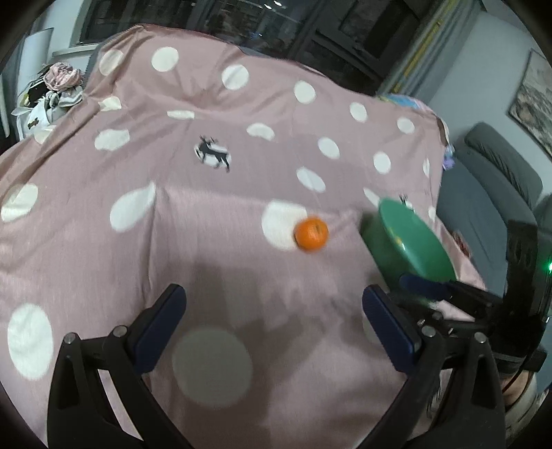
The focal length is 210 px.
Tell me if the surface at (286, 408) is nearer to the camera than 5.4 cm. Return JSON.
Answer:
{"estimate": false}
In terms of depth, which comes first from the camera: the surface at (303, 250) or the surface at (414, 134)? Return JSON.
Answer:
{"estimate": "surface at (303, 250)"}
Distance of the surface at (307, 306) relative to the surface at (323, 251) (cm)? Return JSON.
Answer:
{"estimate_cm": 9.1}
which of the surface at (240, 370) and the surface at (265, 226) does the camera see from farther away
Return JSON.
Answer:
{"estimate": "surface at (265, 226)"}
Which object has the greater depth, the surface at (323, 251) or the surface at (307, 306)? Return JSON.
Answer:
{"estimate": "surface at (323, 251)"}
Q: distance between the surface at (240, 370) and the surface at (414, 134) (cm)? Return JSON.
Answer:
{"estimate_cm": 81.9}
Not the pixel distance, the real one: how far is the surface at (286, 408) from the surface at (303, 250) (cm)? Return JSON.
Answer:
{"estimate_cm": 19.2}
